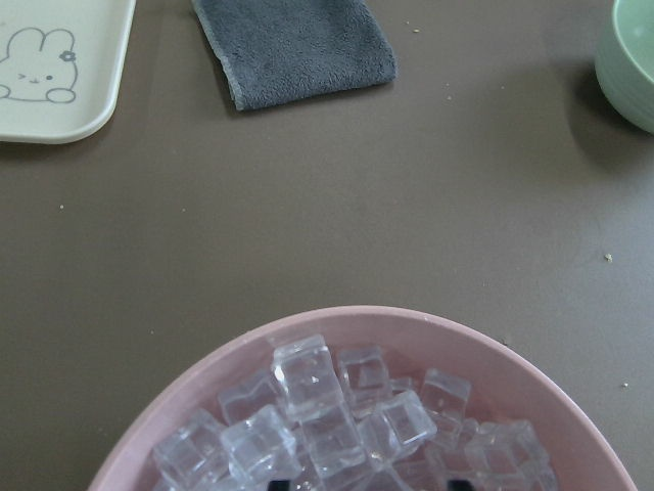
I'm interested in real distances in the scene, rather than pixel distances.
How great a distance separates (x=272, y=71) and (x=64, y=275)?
7.38 inches

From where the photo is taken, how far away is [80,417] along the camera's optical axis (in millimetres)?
243

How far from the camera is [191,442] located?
183 millimetres

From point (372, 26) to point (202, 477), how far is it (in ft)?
1.019

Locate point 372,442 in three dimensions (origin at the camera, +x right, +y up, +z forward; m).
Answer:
(0.018, -0.079, 0.188)

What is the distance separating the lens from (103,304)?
10.48 inches

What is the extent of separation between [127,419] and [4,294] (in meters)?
0.100

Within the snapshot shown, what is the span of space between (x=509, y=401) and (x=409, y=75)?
252mm

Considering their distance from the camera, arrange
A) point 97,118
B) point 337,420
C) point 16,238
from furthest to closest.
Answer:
point 97,118 → point 16,238 → point 337,420

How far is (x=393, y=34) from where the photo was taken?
371 mm

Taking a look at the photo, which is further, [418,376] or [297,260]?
[297,260]

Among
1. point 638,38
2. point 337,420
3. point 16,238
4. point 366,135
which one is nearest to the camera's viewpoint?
point 337,420

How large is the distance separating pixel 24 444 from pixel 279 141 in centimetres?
22.5

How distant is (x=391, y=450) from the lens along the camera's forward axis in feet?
0.613

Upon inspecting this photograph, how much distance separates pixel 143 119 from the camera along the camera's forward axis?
315mm

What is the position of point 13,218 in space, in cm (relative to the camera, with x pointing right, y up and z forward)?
(-18.6, 1.5, 27.9)

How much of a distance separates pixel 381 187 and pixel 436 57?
0.420 feet

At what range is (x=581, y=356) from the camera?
28.8 centimetres

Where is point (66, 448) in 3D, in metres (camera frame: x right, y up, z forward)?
(-0.132, -0.103, 0.237)

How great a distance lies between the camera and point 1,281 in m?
0.264

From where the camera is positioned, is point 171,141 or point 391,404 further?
point 171,141

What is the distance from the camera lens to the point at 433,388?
0.204m

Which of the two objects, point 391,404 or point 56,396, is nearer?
point 391,404
